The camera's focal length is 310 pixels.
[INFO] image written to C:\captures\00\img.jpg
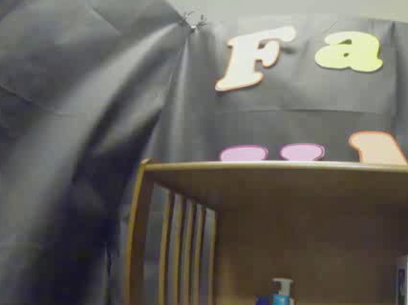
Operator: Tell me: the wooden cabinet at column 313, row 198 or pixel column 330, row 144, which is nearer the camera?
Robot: the wooden cabinet at column 313, row 198
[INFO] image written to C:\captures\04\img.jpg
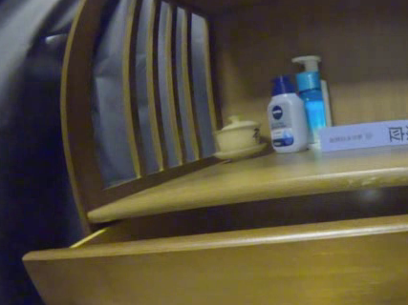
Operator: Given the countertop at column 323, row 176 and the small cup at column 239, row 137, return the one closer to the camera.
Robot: the countertop
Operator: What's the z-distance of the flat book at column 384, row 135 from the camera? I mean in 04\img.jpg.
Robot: 32.4 cm
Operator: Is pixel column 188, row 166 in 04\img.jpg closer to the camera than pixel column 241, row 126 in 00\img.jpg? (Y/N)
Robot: Y
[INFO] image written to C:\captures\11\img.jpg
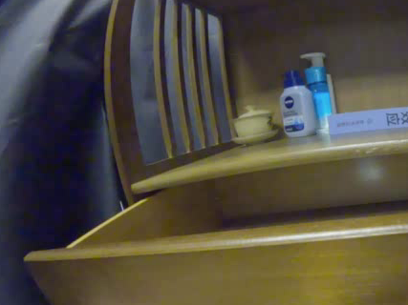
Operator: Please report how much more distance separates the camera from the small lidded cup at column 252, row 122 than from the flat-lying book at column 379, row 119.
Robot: 16.9 cm
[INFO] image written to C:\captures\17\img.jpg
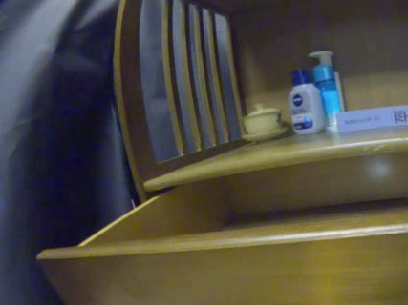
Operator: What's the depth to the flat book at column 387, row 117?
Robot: 38.9 cm
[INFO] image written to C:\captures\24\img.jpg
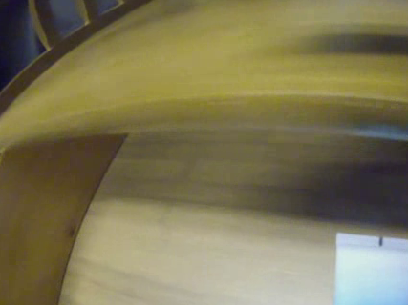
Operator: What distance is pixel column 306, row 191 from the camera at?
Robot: 18.5 cm
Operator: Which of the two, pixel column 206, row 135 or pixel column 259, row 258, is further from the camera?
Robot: pixel column 206, row 135
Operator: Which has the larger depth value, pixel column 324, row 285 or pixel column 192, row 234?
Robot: pixel column 192, row 234
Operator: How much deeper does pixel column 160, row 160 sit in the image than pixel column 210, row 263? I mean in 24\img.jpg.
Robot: 8.9 cm
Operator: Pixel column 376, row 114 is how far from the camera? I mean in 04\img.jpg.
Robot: 47.0 cm
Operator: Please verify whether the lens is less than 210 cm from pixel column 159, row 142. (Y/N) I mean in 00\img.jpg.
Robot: Y
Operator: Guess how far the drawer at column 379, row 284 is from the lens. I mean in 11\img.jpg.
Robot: 9.9 cm
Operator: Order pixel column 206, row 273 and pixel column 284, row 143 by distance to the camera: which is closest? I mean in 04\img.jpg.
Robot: pixel column 206, row 273
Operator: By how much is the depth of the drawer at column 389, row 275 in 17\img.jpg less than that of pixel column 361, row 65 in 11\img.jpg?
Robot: 44.3 cm
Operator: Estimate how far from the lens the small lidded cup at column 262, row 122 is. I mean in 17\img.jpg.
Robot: 56.2 cm
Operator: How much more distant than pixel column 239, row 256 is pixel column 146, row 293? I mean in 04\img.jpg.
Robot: 3.3 cm
